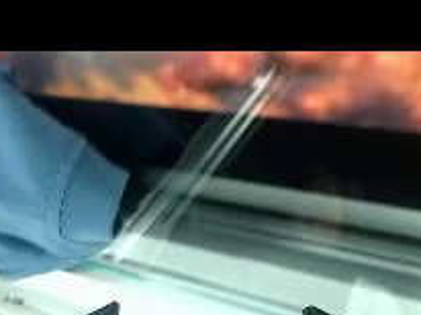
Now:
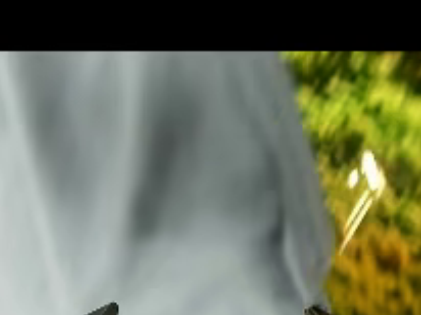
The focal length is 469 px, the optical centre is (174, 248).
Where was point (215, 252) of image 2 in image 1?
out of view
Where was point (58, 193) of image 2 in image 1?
out of view
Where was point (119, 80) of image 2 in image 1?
out of view
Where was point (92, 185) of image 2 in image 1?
out of view
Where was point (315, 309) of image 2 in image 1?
on the gripper
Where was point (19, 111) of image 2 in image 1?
out of view
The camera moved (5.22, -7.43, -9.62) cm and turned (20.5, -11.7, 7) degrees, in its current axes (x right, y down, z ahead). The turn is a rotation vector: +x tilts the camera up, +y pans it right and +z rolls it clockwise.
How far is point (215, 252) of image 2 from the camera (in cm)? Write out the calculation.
Match in image 1: out of view, so can't triangulate
Depth by eye ≈ 17.6 cm
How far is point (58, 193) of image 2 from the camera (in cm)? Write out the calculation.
Match in image 1: out of view, so can't triangulate
Depth by eye ≈ 20.2 cm
